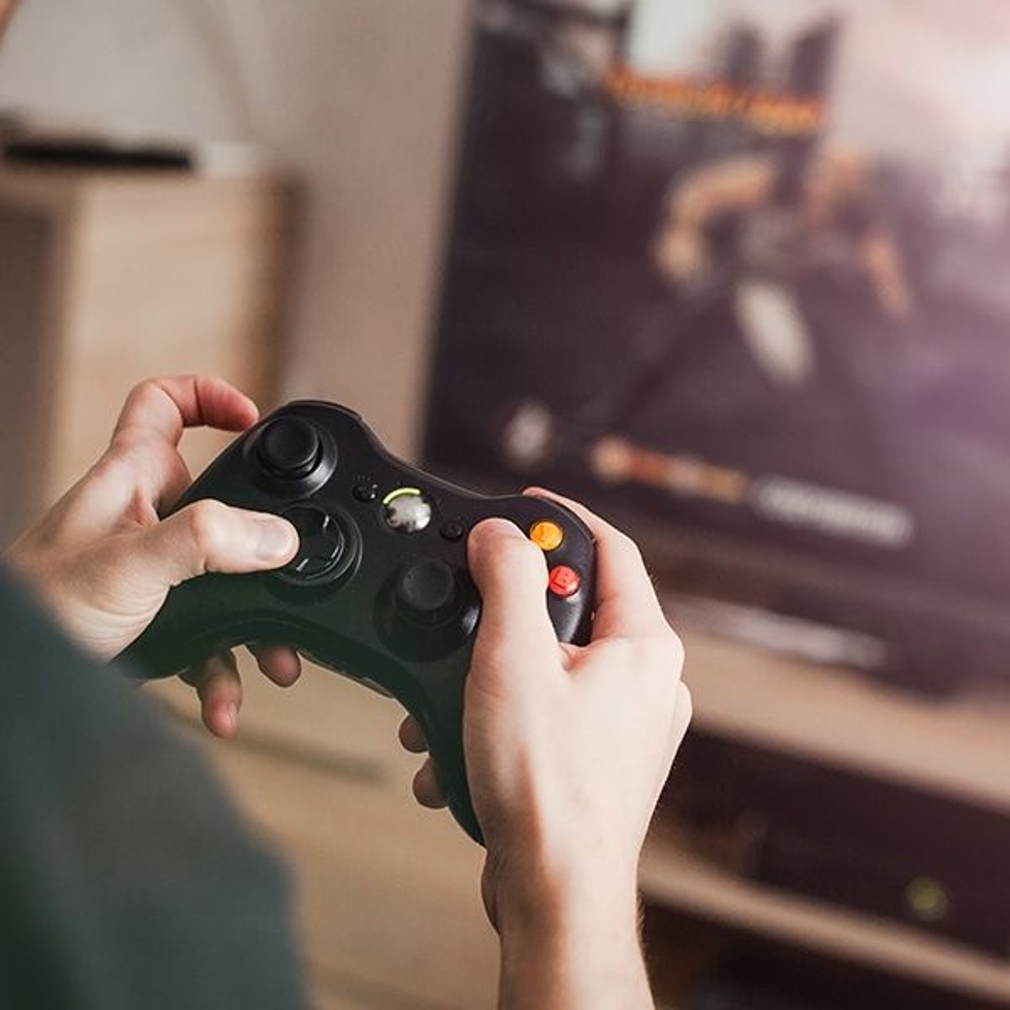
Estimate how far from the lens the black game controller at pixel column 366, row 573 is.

Somewhere near 33.2in.

